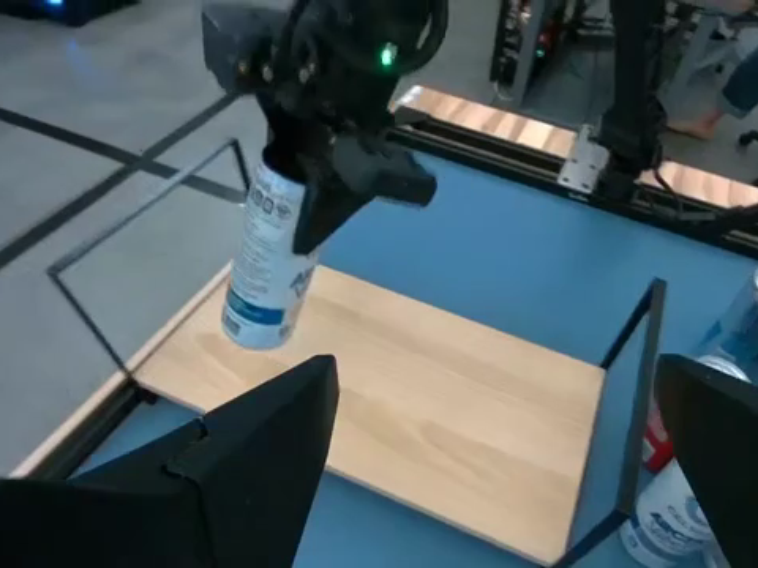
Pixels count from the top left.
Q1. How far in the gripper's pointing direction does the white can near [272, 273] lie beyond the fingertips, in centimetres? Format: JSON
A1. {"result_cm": 26}

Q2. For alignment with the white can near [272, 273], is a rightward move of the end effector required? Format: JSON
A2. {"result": false}

